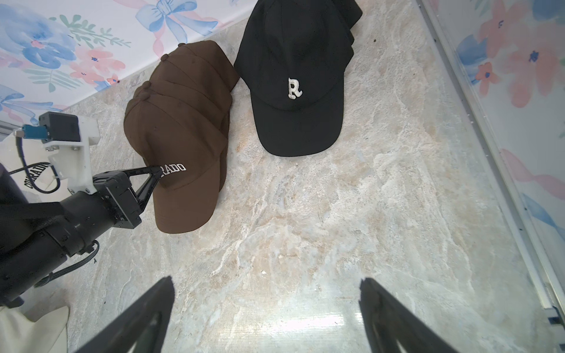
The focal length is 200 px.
(1) From the camera's viewpoint, would 'go left of the black cap at 295,54' be a good hint for finding the brown cap at 177,111?
Solution: yes
(2) If a vertical crop line were drawn between the black cap at 295,54 and the brown cap at 177,111, which side, left or right, should you keep to retain the brown cap at 177,111?
Solution: left
(3) When a scanner sweeps this picture from top to bottom, does it reach the brown cap at 177,111 later than the black cap at 295,54?
Solution: yes
